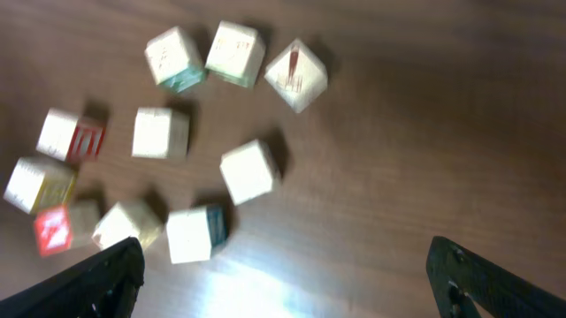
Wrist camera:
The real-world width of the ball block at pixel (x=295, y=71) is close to 3.5 cm.
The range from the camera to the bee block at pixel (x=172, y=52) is 21.1 cm.
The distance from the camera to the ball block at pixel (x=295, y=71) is 18.9 cm.
